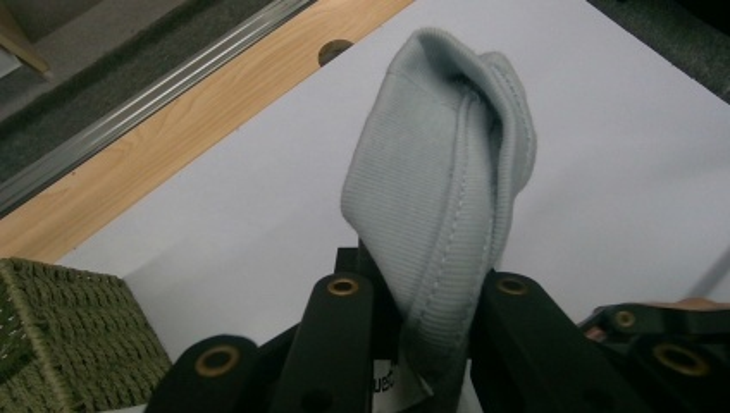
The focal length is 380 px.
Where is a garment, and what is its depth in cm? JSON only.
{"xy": [439, 172], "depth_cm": 8.0}
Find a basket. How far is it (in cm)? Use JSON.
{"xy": [85, 362], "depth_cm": 25.3}
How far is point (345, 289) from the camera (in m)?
0.079
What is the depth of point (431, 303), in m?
0.076
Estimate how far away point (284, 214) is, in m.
0.369
